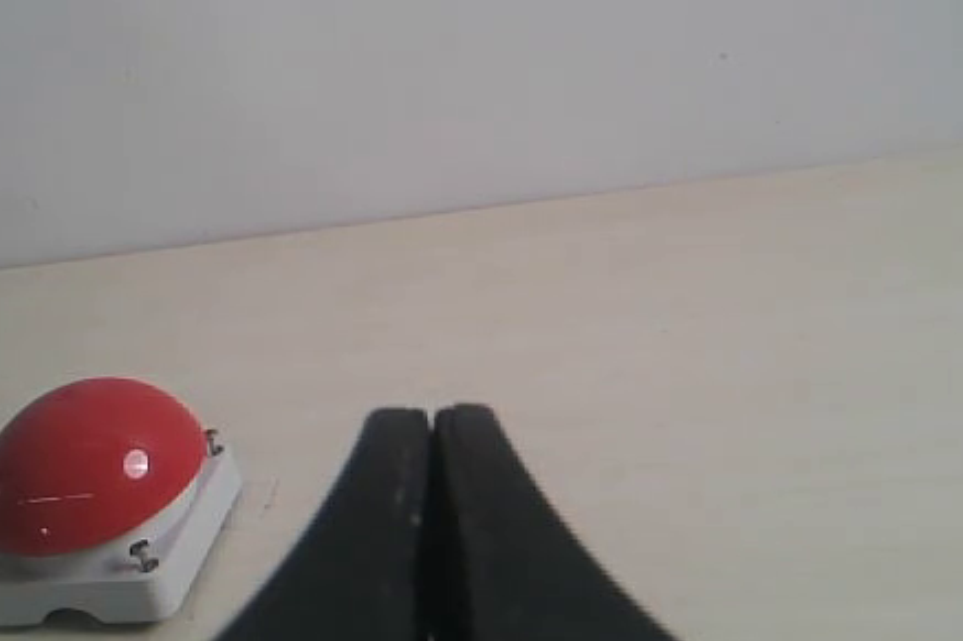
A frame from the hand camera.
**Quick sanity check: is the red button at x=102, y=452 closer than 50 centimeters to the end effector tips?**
Yes

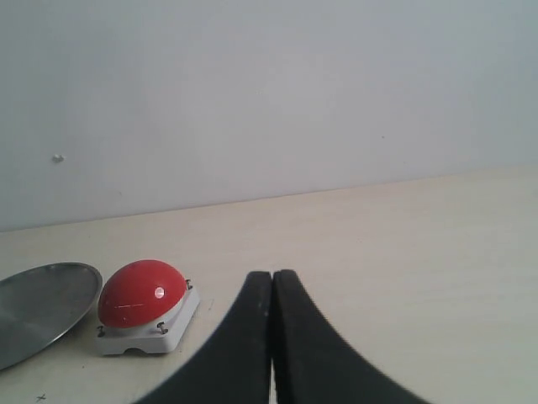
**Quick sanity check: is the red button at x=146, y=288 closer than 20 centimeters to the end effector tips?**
No

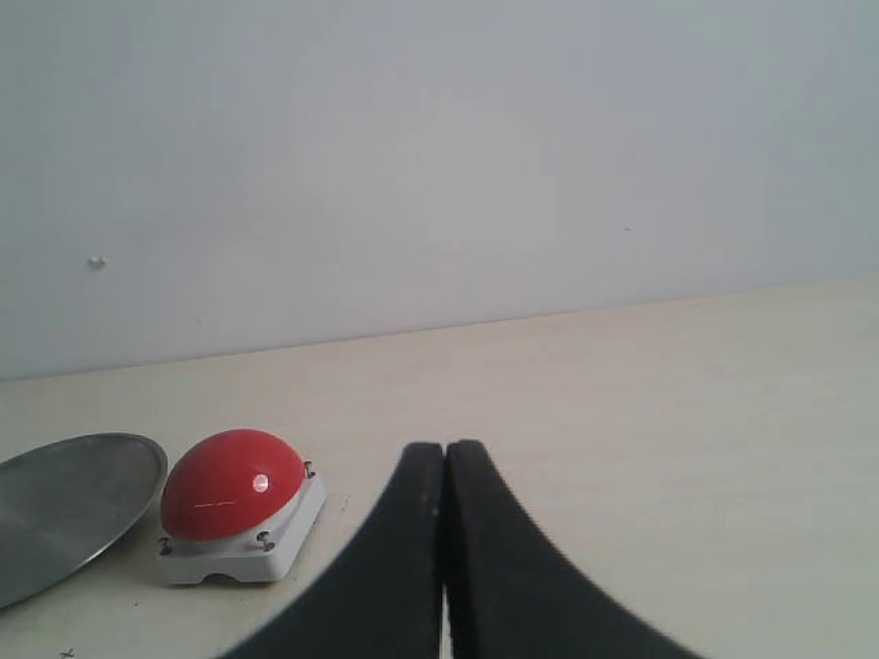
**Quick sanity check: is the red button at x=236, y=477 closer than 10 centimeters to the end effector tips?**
No

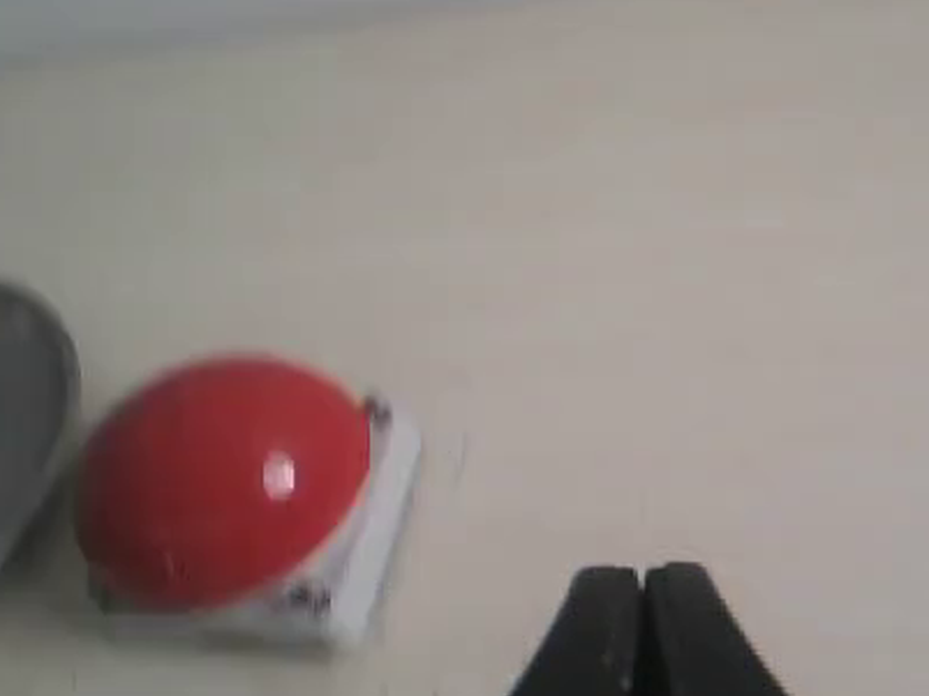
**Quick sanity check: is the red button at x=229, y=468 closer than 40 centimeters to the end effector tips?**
Yes

